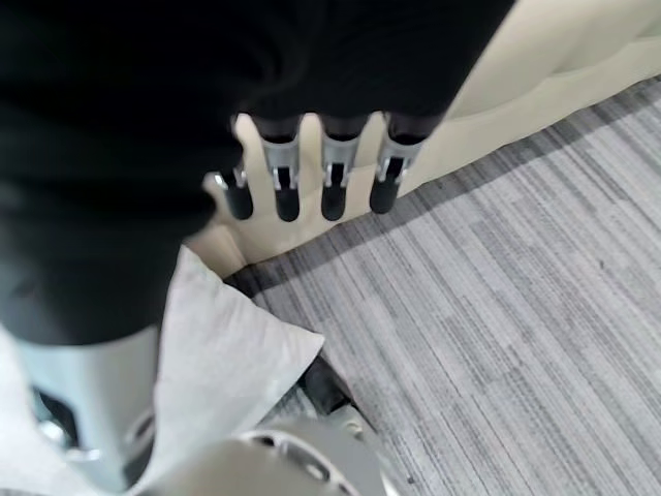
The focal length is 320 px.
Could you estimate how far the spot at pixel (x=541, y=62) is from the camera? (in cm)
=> It's 48.3 cm away.
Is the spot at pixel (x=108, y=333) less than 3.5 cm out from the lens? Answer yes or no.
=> No
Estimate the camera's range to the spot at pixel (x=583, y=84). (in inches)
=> Maybe 24.1 in.
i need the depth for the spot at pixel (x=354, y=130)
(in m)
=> Somewhere near 0.112 m.
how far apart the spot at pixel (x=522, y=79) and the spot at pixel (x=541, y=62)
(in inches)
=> Just about 1.2 in.
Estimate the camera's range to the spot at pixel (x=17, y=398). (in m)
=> The depth is 0.306 m.
